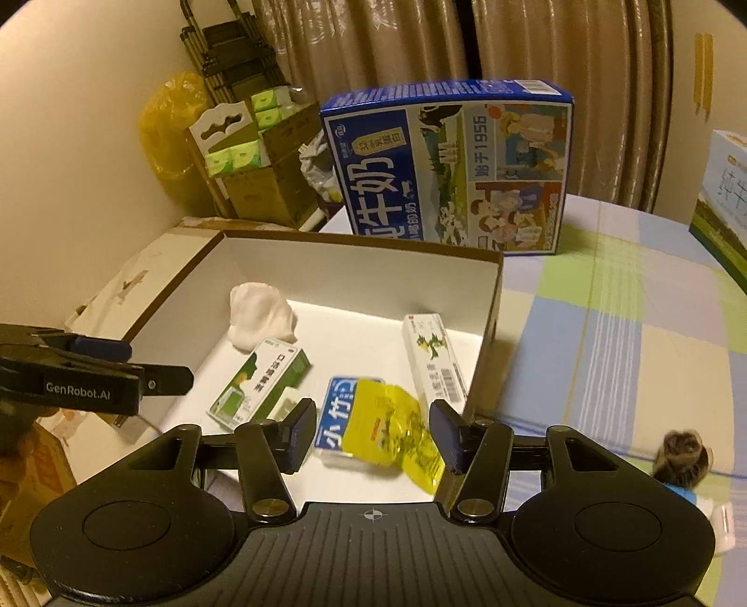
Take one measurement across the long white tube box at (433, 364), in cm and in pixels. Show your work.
Actual span ≈ 4.4 cm
Edges: (411, 371), (456, 359)
Span in pixels = √((456 − 411)² + (371 − 359)²) = 47 px
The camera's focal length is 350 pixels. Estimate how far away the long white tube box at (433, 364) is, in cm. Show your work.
Depth = focal length × actual span ÷ span in pixels = 350 × 4.4 ÷ 47 = 32.8 cm
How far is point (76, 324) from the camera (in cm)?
112.4
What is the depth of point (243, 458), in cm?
7.4
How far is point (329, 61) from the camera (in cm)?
136.5
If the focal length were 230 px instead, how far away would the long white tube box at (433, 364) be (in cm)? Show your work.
Depth = focal length × actual span ÷ span in pixels = 230 × 4.4 ÷ 47 = 21.5 cm
